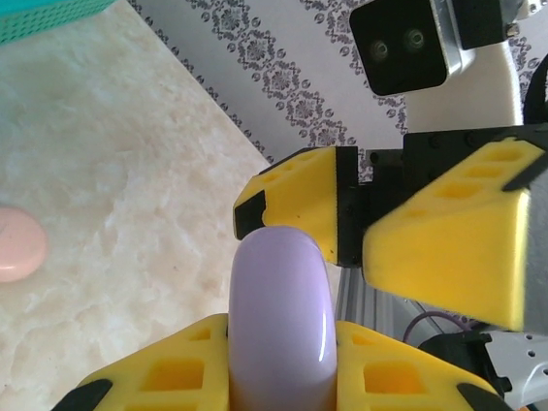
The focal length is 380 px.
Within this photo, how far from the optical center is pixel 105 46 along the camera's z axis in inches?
17.12

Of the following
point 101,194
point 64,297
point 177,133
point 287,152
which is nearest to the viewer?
point 64,297

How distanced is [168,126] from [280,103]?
0.24 meters

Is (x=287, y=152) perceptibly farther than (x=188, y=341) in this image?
Yes

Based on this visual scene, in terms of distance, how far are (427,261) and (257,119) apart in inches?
22.94

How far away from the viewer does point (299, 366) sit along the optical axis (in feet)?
0.21

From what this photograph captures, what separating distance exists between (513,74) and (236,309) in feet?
0.49

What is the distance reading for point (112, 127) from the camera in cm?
37.7

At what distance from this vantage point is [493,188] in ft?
0.31

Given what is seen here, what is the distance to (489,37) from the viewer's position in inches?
5.68

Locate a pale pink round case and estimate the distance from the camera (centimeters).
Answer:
(6,243), 22.9 centimeters

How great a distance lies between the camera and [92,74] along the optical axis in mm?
394

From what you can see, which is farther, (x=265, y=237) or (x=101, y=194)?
(x=101, y=194)

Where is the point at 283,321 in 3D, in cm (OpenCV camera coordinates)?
(0.2, 2.0, 6.5)

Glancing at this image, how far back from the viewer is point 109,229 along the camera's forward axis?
31.3 cm

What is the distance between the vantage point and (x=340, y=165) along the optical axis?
18.5 centimetres

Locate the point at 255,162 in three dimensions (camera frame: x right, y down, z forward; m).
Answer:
(-0.027, -0.063, 0.559)
